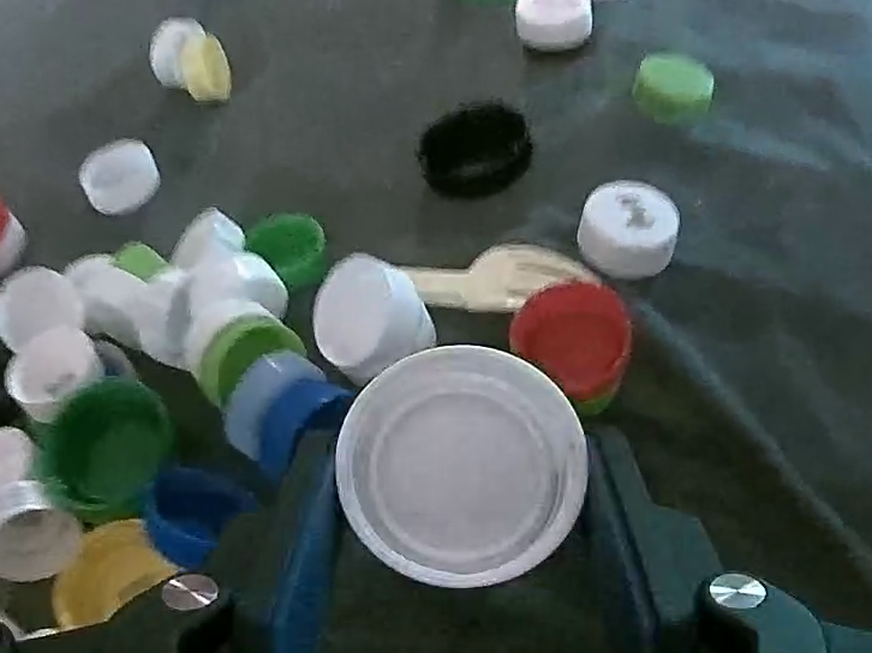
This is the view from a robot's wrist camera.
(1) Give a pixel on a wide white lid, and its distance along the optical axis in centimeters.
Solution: x=463, y=467, 11.0cm
